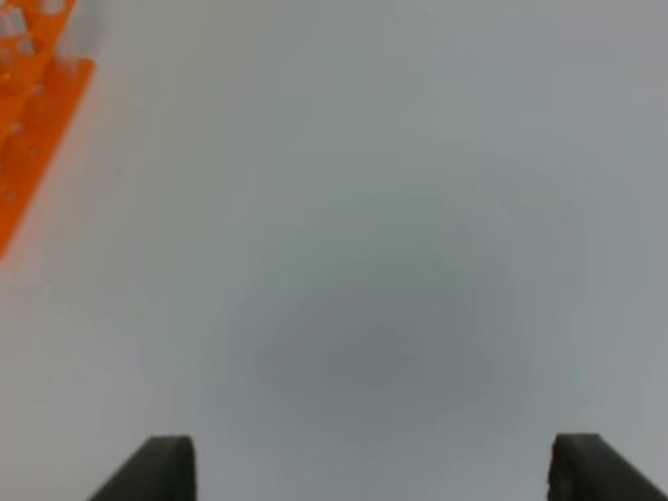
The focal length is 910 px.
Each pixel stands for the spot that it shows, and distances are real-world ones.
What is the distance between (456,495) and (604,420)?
0.076 metres

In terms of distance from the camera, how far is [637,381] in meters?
0.412

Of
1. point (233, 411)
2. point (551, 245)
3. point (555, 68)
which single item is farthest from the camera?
point (555, 68)

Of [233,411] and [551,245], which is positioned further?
[551,245]

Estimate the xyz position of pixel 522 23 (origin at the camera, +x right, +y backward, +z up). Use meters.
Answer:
(0.119, -0.582, 0.143)

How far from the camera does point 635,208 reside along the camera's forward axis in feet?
1.572

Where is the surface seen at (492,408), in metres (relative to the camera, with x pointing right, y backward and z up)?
(0.070, -0.402, -0.070)

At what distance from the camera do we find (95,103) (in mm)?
530

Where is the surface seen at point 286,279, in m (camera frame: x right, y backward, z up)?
(-0.023, -0.448, -0.014)

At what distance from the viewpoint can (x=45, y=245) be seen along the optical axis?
461 mm

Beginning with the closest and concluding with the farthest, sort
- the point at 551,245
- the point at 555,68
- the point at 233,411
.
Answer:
1. the point at 233,411
2. the point at 551,245
3. the point at 555,68

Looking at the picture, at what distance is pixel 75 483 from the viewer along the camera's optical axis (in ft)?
1.244

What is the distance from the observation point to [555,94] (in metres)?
0.538

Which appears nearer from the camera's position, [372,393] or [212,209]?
[372,393]

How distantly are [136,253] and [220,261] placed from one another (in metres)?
0.042

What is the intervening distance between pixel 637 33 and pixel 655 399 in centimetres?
26.7

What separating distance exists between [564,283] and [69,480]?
0.244 meters

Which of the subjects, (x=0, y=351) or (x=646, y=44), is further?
(x=646, y=44)

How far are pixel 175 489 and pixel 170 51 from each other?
1.595ft

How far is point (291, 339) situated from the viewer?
1.396 ft

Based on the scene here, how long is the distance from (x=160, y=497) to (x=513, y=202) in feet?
1.322

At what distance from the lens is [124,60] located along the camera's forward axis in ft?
1.818

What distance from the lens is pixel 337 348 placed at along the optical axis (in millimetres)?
422
